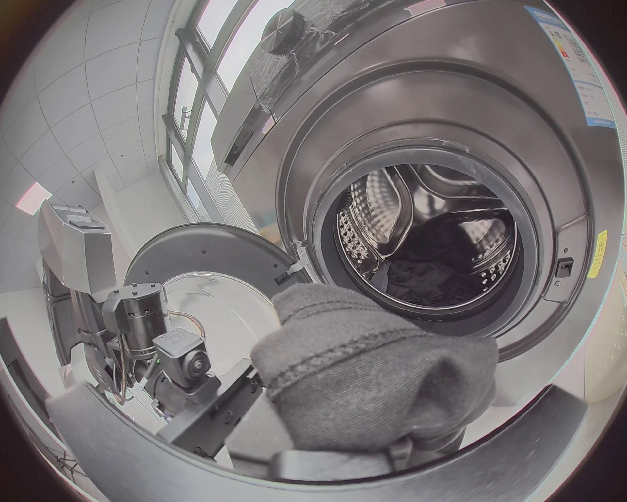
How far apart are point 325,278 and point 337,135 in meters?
0.237

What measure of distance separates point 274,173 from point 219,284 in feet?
0.683

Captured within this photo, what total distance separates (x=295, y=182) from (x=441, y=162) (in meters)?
0.179

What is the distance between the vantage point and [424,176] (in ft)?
1.100

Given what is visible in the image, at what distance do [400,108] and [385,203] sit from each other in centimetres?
36.1

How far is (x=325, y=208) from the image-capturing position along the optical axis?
0.737 ft

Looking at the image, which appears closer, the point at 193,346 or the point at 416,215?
the point at 193,346

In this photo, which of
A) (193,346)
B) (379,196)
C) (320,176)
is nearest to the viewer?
(193,346)

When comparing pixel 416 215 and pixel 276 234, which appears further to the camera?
pixel 416 215

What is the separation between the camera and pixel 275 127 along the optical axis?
0.607ft

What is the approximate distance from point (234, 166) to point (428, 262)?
49.6 cm

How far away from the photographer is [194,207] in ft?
9.301

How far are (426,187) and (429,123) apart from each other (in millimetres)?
294

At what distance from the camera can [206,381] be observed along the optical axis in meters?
0.090

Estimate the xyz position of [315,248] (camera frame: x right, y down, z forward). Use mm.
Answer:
(3, -3, 286)

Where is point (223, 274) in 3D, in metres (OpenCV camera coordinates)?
(-0.156, 0.041, 0.273)

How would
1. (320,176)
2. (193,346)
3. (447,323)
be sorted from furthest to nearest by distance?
1. (447,323)
2. (320,176)
3. (193,346)

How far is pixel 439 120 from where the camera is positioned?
9.7cm

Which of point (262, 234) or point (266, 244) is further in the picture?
point (262, 234)

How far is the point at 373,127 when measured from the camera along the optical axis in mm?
134

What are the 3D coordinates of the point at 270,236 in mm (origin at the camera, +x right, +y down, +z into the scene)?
(-91, -31, 350)

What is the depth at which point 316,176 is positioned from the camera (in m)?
0.207

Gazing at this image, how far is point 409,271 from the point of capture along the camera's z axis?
0.412 metres
